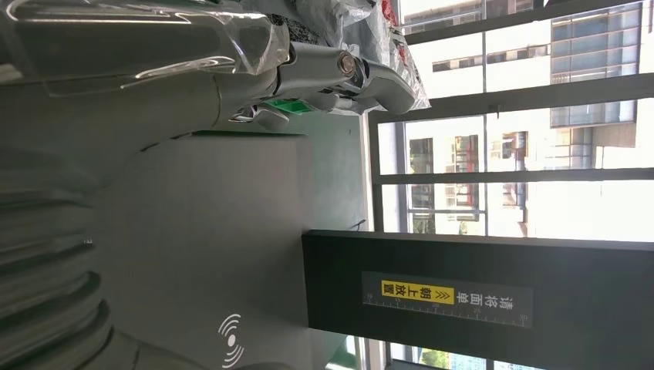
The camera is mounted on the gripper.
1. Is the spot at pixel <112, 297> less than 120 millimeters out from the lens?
No.
